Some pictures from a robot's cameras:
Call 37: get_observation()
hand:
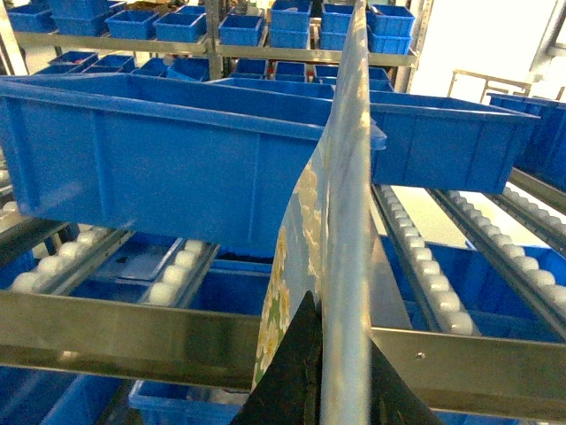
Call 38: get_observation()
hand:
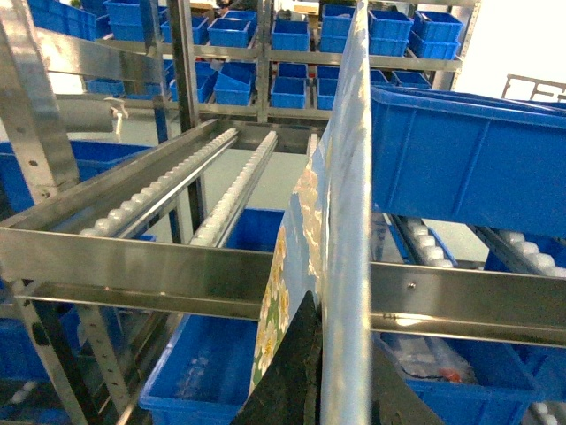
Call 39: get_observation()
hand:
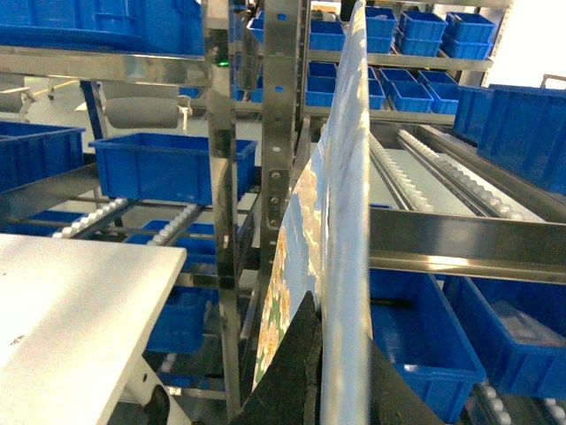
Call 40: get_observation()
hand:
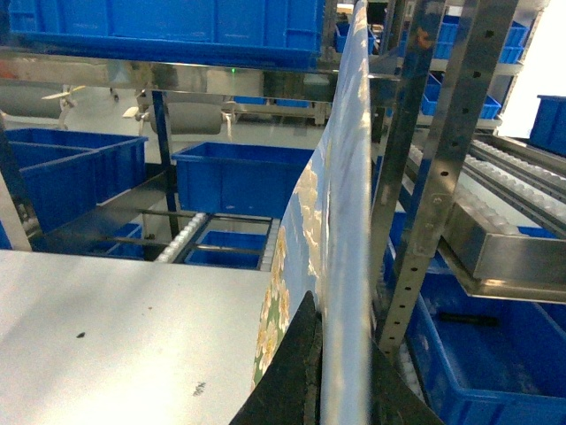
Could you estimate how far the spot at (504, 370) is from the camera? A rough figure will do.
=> 963 millimeters.
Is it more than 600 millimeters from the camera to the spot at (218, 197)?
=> Yes.
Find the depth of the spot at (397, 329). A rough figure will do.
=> 748 millimeters.
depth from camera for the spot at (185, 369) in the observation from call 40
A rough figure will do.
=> 458 millimeters.
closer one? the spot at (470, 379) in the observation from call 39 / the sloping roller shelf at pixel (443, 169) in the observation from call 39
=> The spot at (470, 379) in the observation from call 39.
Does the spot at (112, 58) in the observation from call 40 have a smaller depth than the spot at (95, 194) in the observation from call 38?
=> Yes.
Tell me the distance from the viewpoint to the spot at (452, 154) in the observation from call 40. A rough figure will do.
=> 540 millimeters.
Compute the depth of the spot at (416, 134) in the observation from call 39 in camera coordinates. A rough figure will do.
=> 1273 millimeters.
